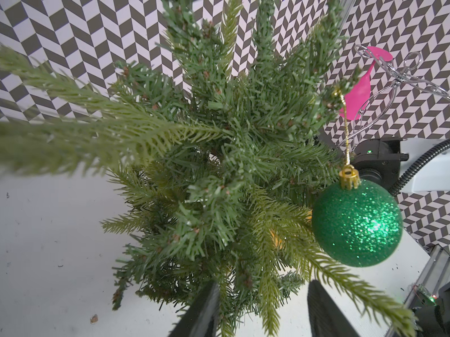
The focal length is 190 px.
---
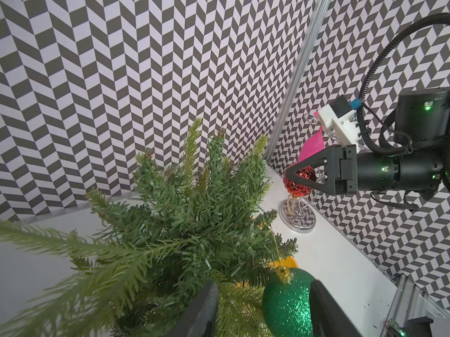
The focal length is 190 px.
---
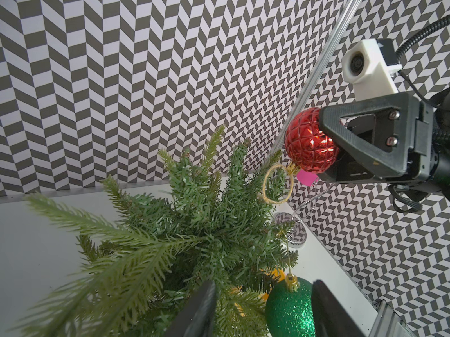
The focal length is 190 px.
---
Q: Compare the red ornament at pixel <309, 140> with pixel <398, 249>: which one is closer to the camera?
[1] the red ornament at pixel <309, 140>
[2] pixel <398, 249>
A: 1
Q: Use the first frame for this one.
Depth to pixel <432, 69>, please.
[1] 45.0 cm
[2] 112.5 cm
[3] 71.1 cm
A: 1
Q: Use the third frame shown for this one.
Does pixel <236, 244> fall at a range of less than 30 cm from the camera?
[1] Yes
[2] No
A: 1
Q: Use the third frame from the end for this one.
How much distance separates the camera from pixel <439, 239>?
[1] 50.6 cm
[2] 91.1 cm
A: 1
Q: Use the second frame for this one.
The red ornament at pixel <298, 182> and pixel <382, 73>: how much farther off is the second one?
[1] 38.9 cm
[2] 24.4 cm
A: 2
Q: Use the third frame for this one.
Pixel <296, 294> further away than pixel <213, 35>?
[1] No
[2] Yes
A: 1
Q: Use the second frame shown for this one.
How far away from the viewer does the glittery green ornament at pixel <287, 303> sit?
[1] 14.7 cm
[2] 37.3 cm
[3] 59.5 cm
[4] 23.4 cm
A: 1
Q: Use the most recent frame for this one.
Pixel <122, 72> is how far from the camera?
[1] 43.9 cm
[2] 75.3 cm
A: 1
